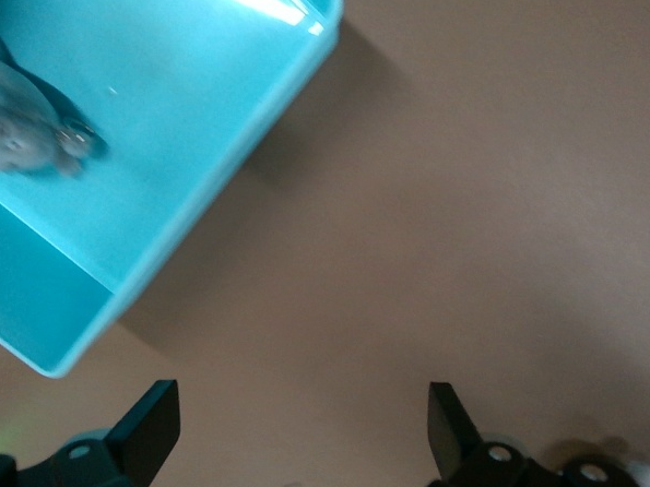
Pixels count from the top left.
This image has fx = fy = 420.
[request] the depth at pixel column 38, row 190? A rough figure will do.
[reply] 37 centimetres.
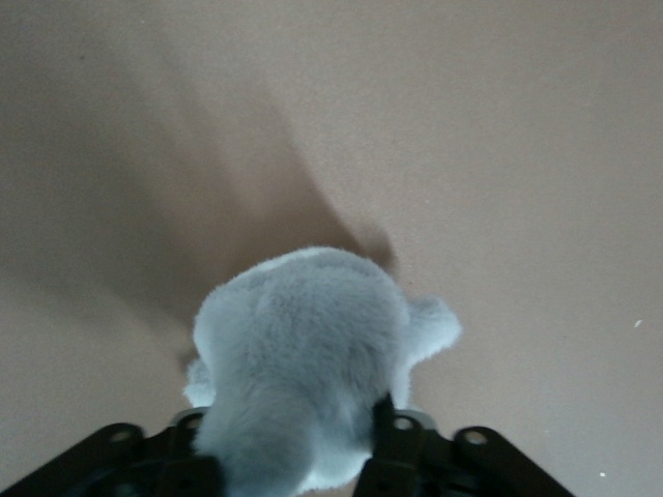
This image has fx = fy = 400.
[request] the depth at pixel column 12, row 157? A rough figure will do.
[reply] 13 centimetres.
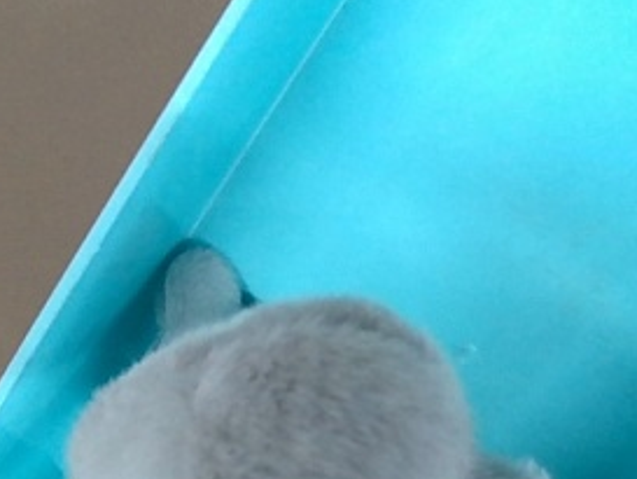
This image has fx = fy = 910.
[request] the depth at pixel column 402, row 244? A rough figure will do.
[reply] 34 centimetres.
